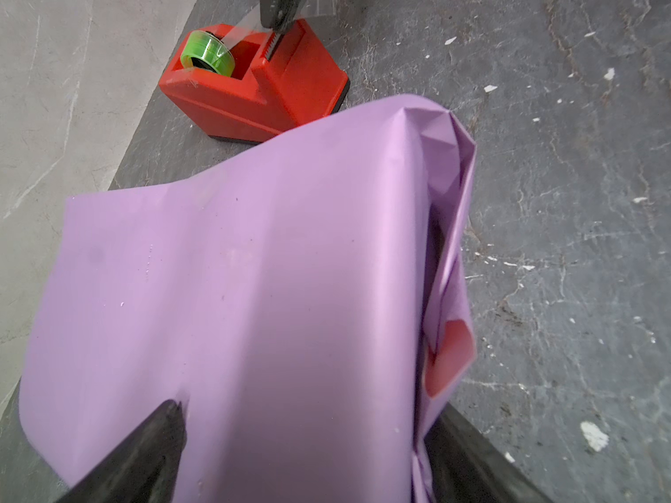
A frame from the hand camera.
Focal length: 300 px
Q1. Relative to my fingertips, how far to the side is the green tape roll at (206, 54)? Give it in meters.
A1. Left by 0.070 meters.

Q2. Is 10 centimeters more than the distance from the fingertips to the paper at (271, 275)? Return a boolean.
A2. True

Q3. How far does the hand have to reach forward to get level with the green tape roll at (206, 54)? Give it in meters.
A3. 0.201 meters.

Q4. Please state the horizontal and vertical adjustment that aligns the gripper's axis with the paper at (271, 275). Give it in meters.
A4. Left by 0.009 meters; up by 0.040 meters.

